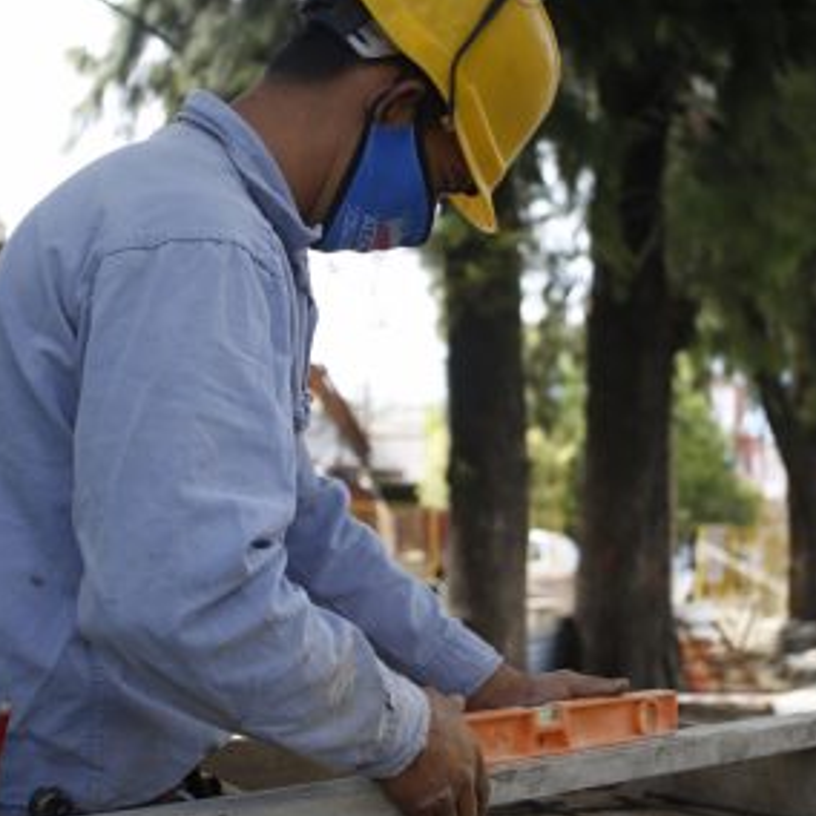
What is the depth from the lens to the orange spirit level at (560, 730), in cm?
235.2
